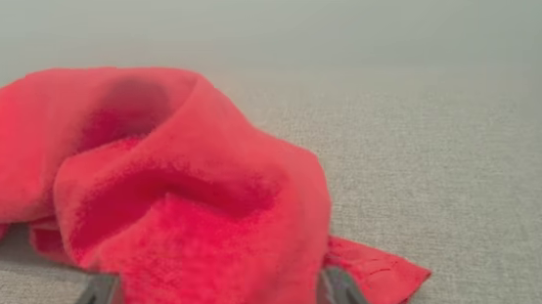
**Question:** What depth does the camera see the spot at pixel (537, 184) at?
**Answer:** about 23.3 centimetres

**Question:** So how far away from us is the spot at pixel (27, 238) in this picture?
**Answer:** about 22.2 centimetres

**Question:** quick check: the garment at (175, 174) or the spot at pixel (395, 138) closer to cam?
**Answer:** the garment at (175, 174)

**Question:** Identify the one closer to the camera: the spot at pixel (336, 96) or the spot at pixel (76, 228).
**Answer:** the spot at pixel (76, 228)

